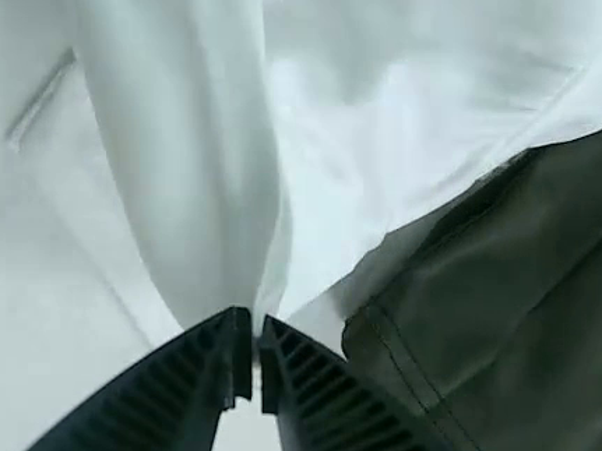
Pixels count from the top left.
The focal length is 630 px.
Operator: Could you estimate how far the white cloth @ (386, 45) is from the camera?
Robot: 18.9 cm
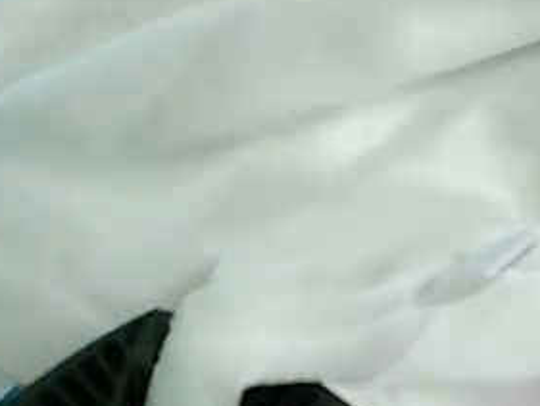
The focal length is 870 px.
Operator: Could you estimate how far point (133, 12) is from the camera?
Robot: 16.2 cm
